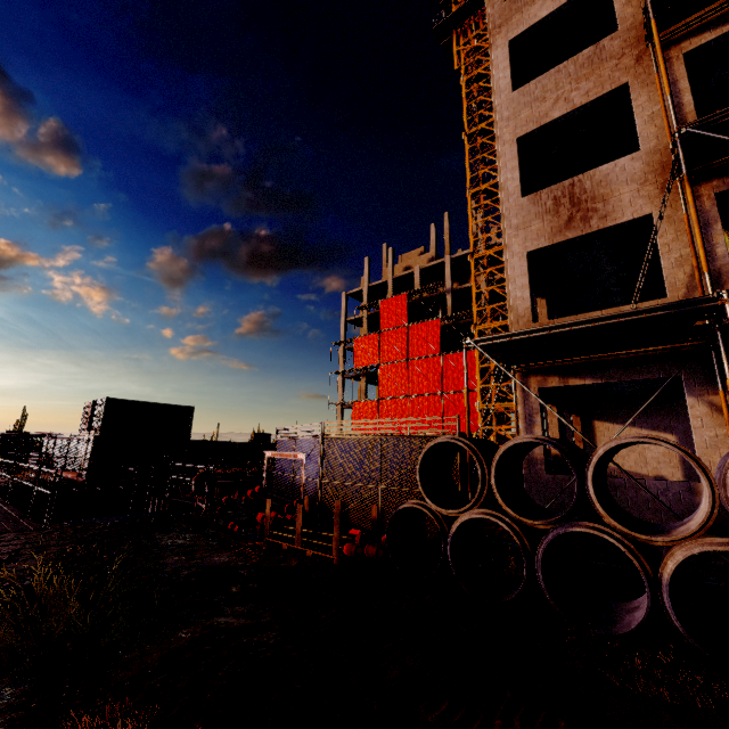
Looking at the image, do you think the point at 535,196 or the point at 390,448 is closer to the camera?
the point at 390,448

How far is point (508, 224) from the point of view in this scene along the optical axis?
11133 millimetres

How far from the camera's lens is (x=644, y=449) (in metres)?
14.3

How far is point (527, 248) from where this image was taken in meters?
10.6

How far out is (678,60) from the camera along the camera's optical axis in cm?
905

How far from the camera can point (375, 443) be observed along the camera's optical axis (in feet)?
28.6

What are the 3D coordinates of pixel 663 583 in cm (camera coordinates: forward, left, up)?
(389, -319, -234)

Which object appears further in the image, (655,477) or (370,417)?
(370,417)

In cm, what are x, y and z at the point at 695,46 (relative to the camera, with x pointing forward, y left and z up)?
(888, -806, 776)

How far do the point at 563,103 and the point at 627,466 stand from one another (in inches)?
519

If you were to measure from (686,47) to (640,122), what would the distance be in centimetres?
189

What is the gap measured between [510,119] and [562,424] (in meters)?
10.4

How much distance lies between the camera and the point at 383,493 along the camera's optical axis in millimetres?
8297

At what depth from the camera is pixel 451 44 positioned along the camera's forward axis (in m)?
30.0

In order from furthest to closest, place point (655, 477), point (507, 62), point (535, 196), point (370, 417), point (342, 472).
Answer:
point (370, 417) → point (655, 477) → point (507, 62) → point (535, 196) → point (342, 472)

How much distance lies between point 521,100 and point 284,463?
14091 millimetres

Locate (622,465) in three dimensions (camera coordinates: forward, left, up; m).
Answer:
(14.62, -10.35, -4.04)

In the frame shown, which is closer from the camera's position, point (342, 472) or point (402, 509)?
point (402, 509)

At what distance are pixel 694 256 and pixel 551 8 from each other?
982 cm

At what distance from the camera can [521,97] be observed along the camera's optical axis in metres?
11.7

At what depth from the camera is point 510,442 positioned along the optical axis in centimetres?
538

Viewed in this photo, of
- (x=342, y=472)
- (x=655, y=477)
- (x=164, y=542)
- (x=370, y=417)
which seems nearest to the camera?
(x=164, y=542)

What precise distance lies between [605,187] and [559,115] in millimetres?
2998
